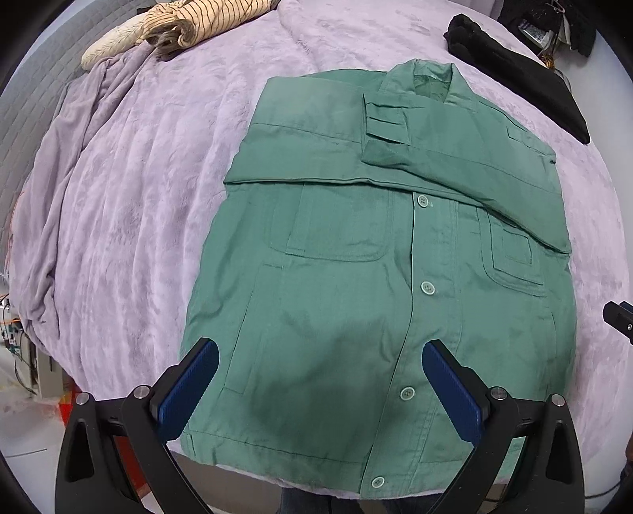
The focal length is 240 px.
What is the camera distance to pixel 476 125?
0.908ft

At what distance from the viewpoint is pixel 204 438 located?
0.195m

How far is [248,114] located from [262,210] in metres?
0.189

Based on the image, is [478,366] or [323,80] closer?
[478,366]

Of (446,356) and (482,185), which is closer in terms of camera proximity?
(446,356)

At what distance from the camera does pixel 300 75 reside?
330 millimetres

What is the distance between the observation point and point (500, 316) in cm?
21.6

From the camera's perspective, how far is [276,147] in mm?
288

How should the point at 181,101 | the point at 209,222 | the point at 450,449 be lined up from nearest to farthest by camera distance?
the point at 450,449
the point at 209,222
the point at 181,101

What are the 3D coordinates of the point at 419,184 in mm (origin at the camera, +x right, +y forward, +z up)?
(123, 267, 103)

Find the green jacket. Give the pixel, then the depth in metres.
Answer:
(356, 301), 0.229 metres

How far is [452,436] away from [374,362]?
13.4 cm

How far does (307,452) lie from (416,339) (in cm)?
15.9

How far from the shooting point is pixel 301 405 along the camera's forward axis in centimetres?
21.0

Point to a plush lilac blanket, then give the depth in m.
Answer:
(158, 178), 0.307 m

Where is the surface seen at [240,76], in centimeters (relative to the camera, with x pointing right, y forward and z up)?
(-14.8, 33.9, 36.6)

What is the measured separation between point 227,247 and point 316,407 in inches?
7.48

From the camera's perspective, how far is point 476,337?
210mm

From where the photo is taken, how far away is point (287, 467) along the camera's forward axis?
0.192m
